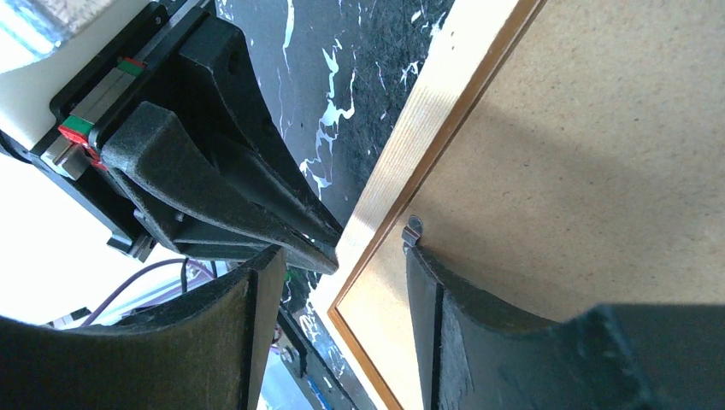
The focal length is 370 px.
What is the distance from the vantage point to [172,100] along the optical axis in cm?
12.6

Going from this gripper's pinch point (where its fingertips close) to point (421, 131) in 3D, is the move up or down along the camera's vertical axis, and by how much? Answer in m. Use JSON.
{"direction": "up", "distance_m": 0.041}

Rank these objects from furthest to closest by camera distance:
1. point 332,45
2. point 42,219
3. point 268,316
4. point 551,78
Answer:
point 42,219
point 332,45
point 268,316
point 551,78

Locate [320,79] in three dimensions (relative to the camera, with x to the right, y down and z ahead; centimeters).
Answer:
(-2.1, -6.3, 17.9)

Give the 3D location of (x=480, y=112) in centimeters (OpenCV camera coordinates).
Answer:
(3.4, -2.7, 10.5)

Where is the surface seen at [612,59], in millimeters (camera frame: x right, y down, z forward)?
(52, -31, 77)

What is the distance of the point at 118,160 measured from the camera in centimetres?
10.2

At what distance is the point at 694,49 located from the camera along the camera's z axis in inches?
2.64

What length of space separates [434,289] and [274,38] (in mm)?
166

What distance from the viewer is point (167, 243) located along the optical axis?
0.171 metres

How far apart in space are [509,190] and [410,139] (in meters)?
0.034

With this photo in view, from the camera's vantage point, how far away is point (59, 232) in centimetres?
57.0

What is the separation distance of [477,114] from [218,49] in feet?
0.276

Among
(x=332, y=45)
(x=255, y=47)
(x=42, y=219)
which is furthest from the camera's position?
(x=42, y=219)

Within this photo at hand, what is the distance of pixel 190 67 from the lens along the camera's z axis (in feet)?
0.393

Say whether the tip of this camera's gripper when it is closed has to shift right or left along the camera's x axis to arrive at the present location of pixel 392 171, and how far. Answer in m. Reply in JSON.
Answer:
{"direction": "right", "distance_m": 0.018}

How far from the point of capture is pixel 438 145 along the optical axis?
0.117 meters

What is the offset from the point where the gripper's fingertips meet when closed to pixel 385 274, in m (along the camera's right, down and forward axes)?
(0.018, 0.014, 0.029)

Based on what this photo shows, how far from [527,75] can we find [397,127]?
42 millimetres

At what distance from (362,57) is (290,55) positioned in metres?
0.060

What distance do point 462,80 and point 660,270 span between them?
2.57 inches

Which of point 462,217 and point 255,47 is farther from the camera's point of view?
point 255,47

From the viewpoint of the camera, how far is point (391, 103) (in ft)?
0.482

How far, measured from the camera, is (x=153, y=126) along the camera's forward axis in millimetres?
106

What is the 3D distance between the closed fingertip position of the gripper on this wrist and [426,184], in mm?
44

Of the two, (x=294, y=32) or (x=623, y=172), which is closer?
(x=623, y=172)
